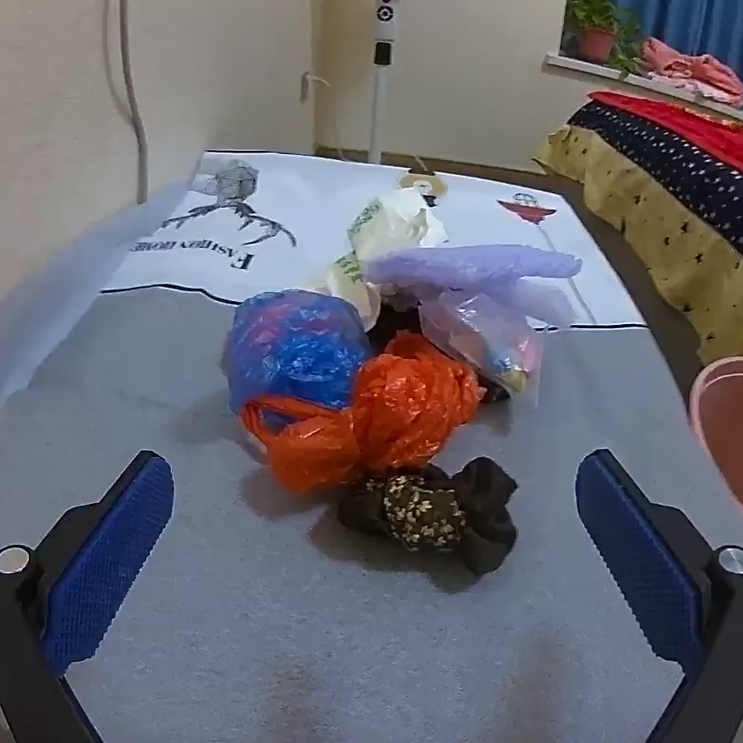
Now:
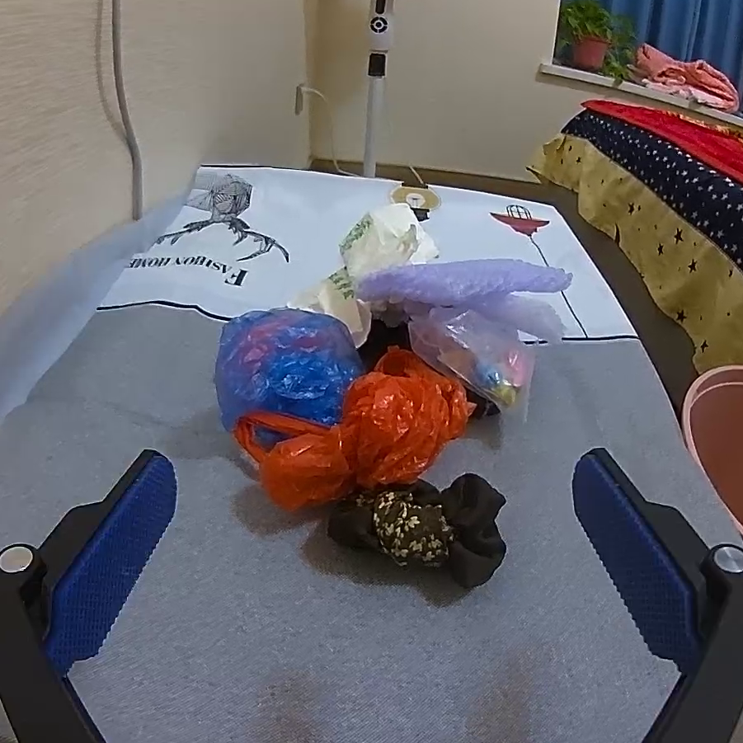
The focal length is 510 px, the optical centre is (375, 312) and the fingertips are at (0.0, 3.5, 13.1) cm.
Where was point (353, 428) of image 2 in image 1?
[364, 410]
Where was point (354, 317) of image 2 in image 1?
[363, 300]
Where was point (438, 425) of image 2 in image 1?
[450, 407]
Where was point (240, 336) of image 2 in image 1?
[252, 318]
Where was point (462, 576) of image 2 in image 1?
[473, 561]
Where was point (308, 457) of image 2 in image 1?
[318, 439]
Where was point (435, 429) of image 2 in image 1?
[448, 411]
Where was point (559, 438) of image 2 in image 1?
[569, 424]
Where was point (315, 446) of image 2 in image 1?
[326, 428]
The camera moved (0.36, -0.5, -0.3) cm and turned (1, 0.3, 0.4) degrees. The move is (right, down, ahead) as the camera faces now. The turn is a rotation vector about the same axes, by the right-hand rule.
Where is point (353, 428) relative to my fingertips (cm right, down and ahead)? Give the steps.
In image 1: (364, 410)
Lens distortion: small
Corrected for the turn = (364, 410) rotated by (-1, -0.3, -0.4) degrees = (362, 419)
Shift in x = 362 - 353 = 9 px, too small to triangulate
Estimated depth: about 22.1 cm
Right of the camera = (x - centre x) * depth / focal length = (353 - 375) * 22.1 / 510 = -1.0 cm
Down from the camera = (y - centre y) * depth / focal length = (428 - 312) * 22.1 / 510 = 5.0 cm
From the fingertips = (right, down, depth) - fingertips = (-1.0, 5.0, 22.1) - (0.0, 3.5, 13.1) = (-1.0, 1.5, 9.0) cm
If I closed now, would that point be between the fingertips? no
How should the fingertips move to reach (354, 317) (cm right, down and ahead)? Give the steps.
In image 1: (363, 300)
Lens distortion: small
Corrected for the turn = (363, 300) rotated by (-1, -0.3, -0.4) degrees = (360, 309)
Shift in y = 309 - 317 = -8 px, too small to triangulate
Estimated depth: about 35.9 cm
Right of the camera = (x - centre x) * depth / focal length = (354 - 375) * 35.9 / 510 = -1.5 cm
Down from the camera = (y - centre y) * depth / focal length = (317 - 312) * 35.9 / 510 = 0.4 cm
From the fingertips = (right, down, depth) - fingertips = (-1.5, 0.4, 35.9) - (0.0, 3.5, 13.1) = (-1.5, -3.1, 22.8) cm
If I closed now, would that point be between the fingertips? no
